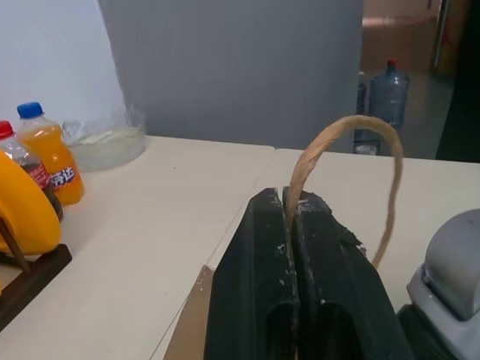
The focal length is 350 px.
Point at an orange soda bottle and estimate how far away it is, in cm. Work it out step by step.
Pixel: (40, 133)
Edge pixels: (20, 104), (82, 196)
Apparent size = √((82 − 20)² + (196 − 104)²) = 111 px
Actual size ≈ 15.4 cm
Depth = focal length × actual size ÷ apparent size = 350 × 15.4 ÷ 111 = 48.6 cm
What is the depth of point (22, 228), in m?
0.350
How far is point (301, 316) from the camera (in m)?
0.063
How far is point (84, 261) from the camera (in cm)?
40.3
